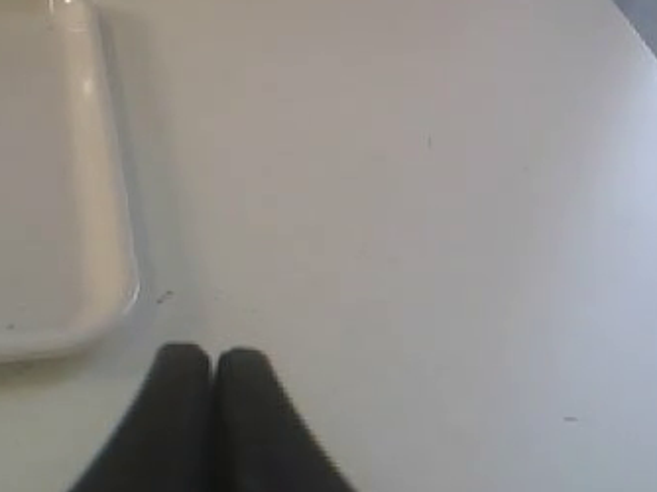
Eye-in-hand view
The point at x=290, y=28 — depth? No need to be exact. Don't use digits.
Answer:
Five hundred thirty-seven millimetres.
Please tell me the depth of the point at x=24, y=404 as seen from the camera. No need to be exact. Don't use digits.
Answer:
Three hundred twenty-two millimetres.
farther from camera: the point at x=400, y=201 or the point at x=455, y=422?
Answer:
The point at x=400, y=201.
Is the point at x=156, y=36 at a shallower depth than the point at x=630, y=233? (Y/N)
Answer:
N.
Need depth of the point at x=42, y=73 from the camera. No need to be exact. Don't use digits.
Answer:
Four hundred sixty-nine millimetres.
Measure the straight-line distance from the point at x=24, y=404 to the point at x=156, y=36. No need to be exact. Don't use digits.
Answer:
Two hundred fifty-four millimetres.
